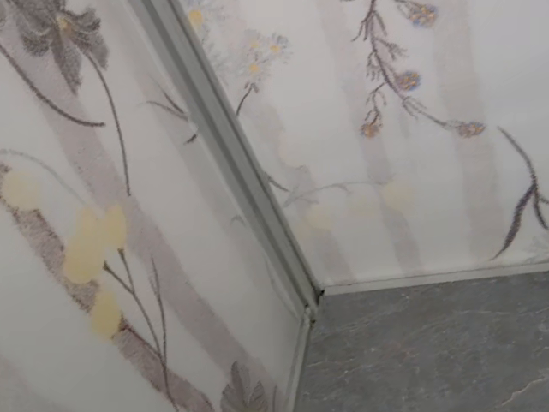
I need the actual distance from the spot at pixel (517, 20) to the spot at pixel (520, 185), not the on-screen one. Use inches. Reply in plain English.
distance from the spot at pixel (517, 20) to the spot at pixel (520, 185) is roughly 7.1 in
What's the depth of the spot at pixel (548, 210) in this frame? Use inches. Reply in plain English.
Looking through the camera, the spot at pixel (548, 210) is about 26.1 in away.
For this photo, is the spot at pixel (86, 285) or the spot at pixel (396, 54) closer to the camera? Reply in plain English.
Comparing how far the spot at pixel (86, 285) and the spot at pixel (396, 54) are from the camera, the nearer is the spot at pixel (86, 285).
